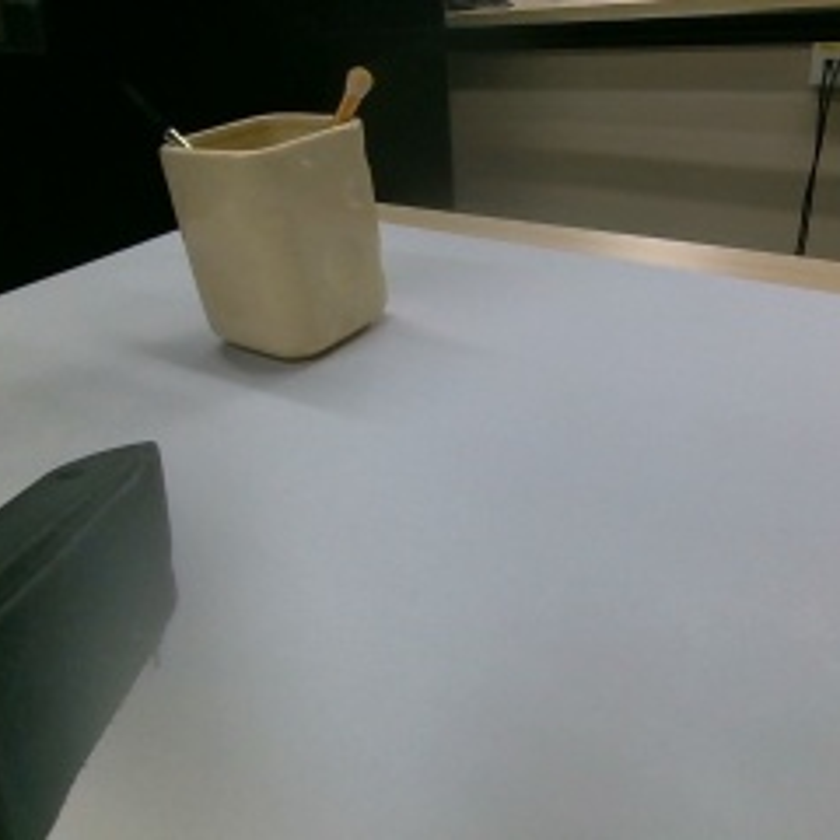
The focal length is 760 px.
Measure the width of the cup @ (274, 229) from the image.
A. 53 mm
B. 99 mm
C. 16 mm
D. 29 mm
B
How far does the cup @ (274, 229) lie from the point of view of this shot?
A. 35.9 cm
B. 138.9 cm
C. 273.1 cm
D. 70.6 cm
A
